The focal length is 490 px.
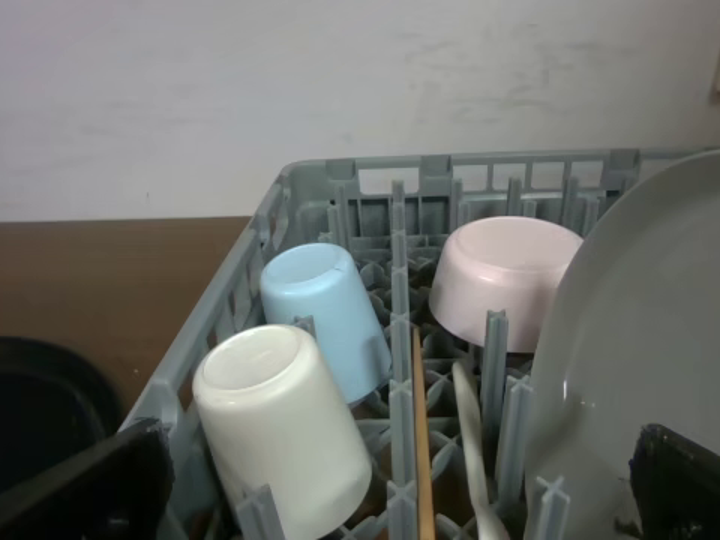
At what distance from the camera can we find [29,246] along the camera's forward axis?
2.013ft

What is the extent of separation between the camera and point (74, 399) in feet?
1.179

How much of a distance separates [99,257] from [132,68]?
8.58 inches

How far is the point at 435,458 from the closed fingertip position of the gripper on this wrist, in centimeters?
18.5

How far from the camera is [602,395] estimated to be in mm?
226

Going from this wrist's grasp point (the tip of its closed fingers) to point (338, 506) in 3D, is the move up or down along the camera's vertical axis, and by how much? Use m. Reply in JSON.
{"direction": "down", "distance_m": 0.076}

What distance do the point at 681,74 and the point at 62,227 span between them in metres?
0.770

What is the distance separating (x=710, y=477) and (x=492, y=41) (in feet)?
1.747

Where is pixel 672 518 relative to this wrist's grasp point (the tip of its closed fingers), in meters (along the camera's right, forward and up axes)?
(0.045, -0.017, -0.008)

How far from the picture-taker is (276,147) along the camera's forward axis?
23.62 inches

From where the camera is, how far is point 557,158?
0.469 metres

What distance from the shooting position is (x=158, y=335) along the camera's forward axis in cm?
43.1

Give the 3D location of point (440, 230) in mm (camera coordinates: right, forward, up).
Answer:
(87, 516, 42)

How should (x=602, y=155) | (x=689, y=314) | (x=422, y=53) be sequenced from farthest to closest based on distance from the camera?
(x=422, y=53) > (x=602, y=155) > (x=689, y=314)

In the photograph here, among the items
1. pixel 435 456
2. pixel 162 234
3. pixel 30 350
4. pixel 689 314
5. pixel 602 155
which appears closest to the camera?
pixel 689 314

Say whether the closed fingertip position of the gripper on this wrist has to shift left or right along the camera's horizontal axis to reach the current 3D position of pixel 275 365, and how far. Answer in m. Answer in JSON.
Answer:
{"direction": "left", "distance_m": 0.044}

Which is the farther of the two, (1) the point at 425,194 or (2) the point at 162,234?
(2) the point at 162,234

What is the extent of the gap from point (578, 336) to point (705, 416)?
0.075 metres

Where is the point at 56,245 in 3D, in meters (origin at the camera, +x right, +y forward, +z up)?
(-0.362, 0.613, 0.030)

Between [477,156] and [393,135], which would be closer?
[477,156]

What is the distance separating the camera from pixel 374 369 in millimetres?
310

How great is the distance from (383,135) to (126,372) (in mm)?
368

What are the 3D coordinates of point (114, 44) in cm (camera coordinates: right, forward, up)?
(-27.1, 56.0, 25.1)

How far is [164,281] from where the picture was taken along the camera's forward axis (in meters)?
0.515

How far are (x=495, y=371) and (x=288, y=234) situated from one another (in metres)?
0.237

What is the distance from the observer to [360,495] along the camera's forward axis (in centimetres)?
24.1

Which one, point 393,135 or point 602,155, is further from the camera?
point 393,135
